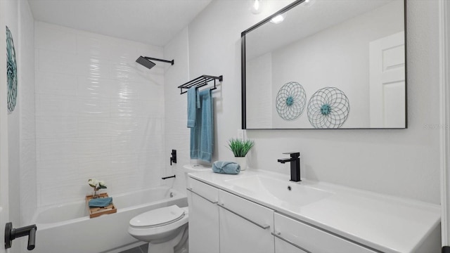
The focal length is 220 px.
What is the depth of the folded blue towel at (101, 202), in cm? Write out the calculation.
Opposite edges: (88, 203), (112, 201)
Real size ≈ 26.1 cm
Size in pixels = √((112 − 88)² + (203 − 201)²) = 24 px
Depth = focal length × real size ÷ size in pixels = 220 × 26.1 ÷ 24 = 239.2 cm
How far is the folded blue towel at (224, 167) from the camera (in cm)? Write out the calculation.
Opposite edges: (211, 166), (240, 168)
Real size ≈ 20.2 cm
Size in pixels = √((240 − 211)² + (168 − 166)²) = 29 px
Depth = focal length × real size ÷ size in pixels = 220 × 20.2 ÷ 29 = 153.2 cm
